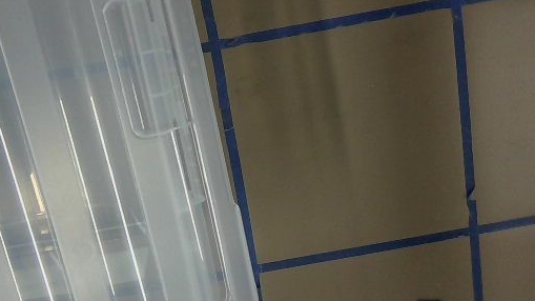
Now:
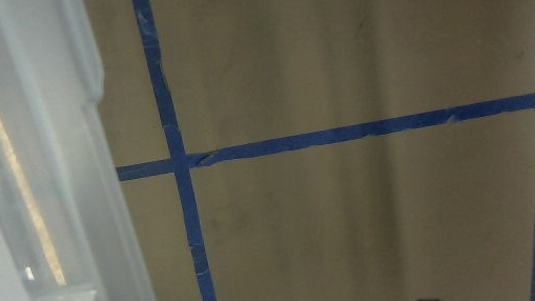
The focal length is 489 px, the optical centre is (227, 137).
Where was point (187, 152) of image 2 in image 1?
[219, 37]
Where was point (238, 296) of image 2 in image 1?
[253, 149]
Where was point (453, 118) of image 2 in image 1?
[394, 14]
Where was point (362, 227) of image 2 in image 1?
[338, 95]
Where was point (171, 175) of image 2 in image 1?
[209, 54]
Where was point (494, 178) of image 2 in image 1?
[426, 58]
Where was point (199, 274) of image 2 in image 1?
[226, 130]
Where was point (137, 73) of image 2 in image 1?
out of view
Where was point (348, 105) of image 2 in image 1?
[325, 5]
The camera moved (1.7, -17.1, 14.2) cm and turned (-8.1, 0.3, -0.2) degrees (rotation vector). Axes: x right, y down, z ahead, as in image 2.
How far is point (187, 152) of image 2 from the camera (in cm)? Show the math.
Same point in image 1: (219, 37)
Lens distortion: small
Corrected for the turn = (219, 37) rotated by (8.1, -0.3, 0.2) degrees = (217, -38)
Shift in y = -38 − 152 = -190 px
Pixels from centre = -38 − 137 = -175 px
Depth = (focal length × move down − pixels from centre × move ahead) / shift = (489 × (-17.1) − (-175) × 14.2) / (-190) = (-8361.9 − (-2485)) / (-190) = -5876.9 / (-190) = 30.9 cm
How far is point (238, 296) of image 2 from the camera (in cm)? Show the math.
Same point in image 1: (253, 149)
Lens distortion: small
Corrected for the turn = (253, 149) rotated by (8.1, -0.3, 0.2) degrees = (251, 80)
Shift in y = 80 − 296 = -216 px
Pixels from centre = 80 − 137 = -57 px
Depth = (focal length × move down − pixels from centre × move ahead) / shift = (489 × (-17.1) − (-57) × 14.2) / (-216) = (-8361.9 − (-809.4)) / (-216) = -7552.5 / (-216) = 35.0 cm
